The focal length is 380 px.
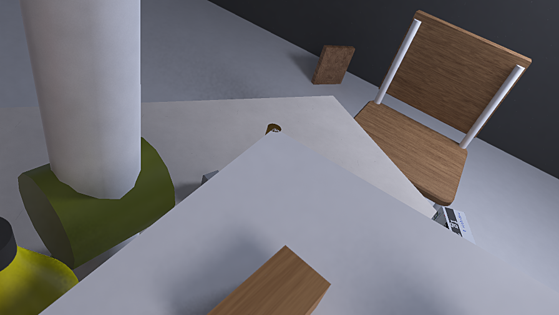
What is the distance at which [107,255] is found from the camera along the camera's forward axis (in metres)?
0.420

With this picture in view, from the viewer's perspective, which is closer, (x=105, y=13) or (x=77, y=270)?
(x=105, y=13)

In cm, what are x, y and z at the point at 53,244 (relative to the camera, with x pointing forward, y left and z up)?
(38.3, 22.5, -8.6)

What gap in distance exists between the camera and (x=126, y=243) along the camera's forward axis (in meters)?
0.429

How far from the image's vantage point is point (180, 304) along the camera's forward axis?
0.684ft

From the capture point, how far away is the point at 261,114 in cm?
91.6

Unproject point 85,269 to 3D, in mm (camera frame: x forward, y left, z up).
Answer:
(431, 218, -126)

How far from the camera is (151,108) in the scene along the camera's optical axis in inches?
32.45

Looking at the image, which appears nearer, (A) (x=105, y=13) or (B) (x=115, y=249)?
(A) (x=105, y=13)

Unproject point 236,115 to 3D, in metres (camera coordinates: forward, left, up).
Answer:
(0.886, 0.098, 0.096)

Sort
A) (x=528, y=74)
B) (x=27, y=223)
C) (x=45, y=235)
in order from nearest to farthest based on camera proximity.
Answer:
1. (x=45, y=235)
2. (x=27, y=223)
3. (x=528, y=74)

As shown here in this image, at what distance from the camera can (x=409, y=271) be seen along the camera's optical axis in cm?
26.8

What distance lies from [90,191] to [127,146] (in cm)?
5.5

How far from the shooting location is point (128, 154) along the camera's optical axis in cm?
35.6

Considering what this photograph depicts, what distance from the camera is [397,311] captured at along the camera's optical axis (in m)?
0.241

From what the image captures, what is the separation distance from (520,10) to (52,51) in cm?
257.6

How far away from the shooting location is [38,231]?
1.334 feet

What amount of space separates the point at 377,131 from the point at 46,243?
1.225m

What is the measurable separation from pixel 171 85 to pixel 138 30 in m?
1.926

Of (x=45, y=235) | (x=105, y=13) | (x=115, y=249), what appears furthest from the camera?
(x=115, y=249)

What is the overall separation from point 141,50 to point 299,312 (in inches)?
94.99

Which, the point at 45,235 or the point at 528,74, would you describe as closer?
the point at 45,235

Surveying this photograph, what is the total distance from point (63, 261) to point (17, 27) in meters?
2.346
